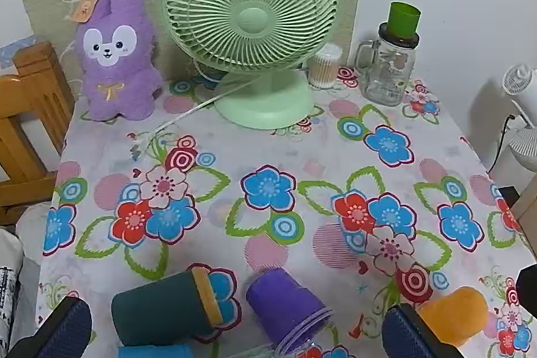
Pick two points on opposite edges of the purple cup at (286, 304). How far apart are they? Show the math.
Physical size ≈ 6.0 cm
Endpoints: (262, 328), (305, 287)
Size in the image = sqrt((305 - 262)^2 + (328 - 287)^2) = 59 px
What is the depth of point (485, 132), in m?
0.93
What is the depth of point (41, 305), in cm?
39.3
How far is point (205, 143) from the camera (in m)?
0.55
